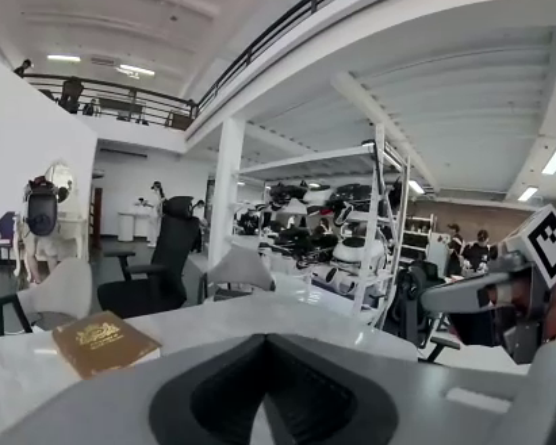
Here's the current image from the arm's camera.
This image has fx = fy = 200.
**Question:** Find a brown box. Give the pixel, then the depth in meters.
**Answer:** 103,341, 0.30 m

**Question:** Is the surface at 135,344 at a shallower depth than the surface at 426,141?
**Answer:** Yes

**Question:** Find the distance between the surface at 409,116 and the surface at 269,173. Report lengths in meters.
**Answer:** 2.03

